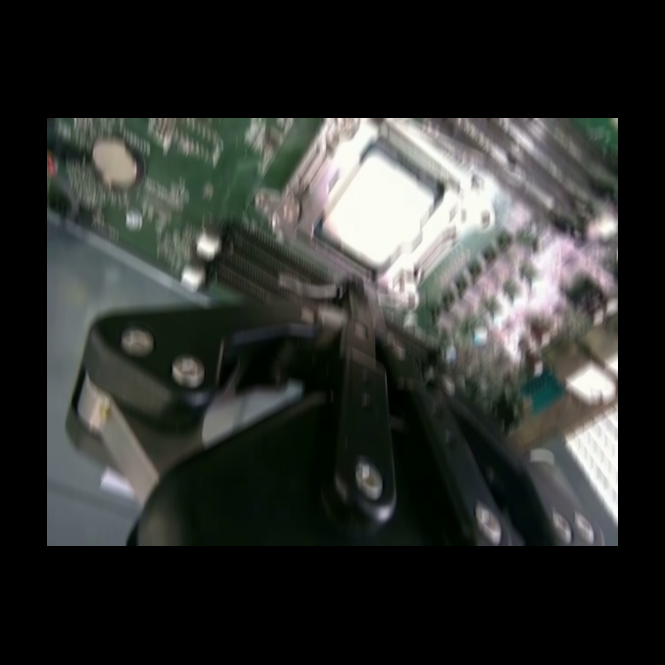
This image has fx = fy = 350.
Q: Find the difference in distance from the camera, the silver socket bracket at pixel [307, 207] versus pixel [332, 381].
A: 2.8 in
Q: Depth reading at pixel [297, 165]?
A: 6.5 in
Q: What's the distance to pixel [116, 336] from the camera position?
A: 2.9 in
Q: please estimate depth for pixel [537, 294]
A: 7.8 in
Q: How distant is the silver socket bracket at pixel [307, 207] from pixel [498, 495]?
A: 5.5 in
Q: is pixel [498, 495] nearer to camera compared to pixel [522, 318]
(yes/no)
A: Yes
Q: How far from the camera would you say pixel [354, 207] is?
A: 6.6 in
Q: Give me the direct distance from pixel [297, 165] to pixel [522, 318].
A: 6.0 in
